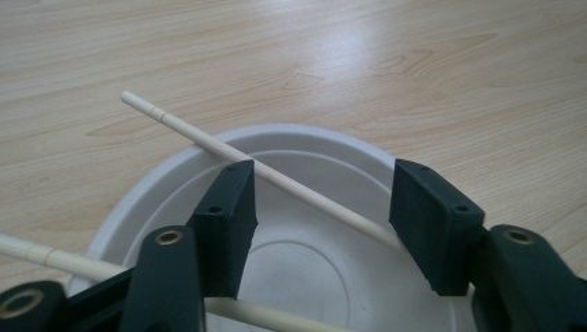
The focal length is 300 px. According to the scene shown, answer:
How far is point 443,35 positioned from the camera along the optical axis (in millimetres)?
264

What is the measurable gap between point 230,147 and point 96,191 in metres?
0.101

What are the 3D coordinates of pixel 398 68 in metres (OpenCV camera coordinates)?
(0.082, -0.076, 0.233)

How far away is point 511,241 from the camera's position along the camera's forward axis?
6.4 centimetres

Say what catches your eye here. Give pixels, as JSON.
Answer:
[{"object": "white bowl", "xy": [172, 172]}]

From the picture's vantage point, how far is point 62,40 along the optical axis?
0.760 feet

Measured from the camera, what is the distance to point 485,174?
181 millimetres

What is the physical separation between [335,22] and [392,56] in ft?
0.202

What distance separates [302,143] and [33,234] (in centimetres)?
14.1

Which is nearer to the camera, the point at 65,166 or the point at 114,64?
the point at 65,166

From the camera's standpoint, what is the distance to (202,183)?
11.7cm

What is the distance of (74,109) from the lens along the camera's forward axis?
193mm

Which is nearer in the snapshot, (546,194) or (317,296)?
(317,296)

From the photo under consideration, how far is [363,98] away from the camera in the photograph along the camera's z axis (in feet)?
0.697

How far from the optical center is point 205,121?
0.194 m

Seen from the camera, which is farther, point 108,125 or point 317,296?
point 108,125

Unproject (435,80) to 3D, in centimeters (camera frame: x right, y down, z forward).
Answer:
(10.9, -6.5, 22.8)

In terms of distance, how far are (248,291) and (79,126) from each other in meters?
0.149
